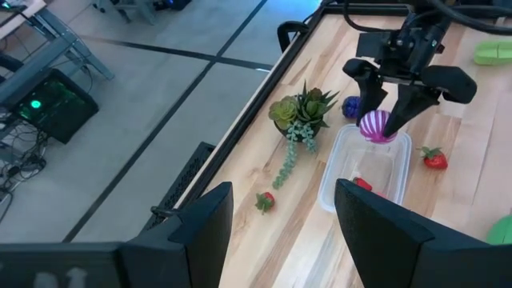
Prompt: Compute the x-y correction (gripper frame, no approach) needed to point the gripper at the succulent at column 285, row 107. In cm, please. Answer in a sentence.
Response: The alignment correction needed for the succulent at column 285, row 107 in the gripper's frame is 4.1 cm to the right and 4.7 cm down.

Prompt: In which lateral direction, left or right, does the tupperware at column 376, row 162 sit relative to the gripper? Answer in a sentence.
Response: The tupperware at column 376, row 162 is positioned to the gripper's right.

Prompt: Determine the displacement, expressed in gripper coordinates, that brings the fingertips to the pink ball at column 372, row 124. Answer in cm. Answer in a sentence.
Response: In the end effector's own frame, reaching the pink ball at column 372, row 124 takes a move of 15.7 cm to the right, 4.4 cm down and 27.5 cm forward.

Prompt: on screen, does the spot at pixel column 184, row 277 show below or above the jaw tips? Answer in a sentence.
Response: The spot at pixel column 184, row 277 appears below the jaw tips in the image.

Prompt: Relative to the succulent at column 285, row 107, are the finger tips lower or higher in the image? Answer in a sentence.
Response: In the image, the finger tips appear lower than the succulent at column 285, row 107.

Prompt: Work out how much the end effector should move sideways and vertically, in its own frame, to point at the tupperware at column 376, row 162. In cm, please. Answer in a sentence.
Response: The in-plane displacement from the gripper axis to the tupperware at column 376, row 162 amounts to 20.7 cm to the right and 13.6 cm down.

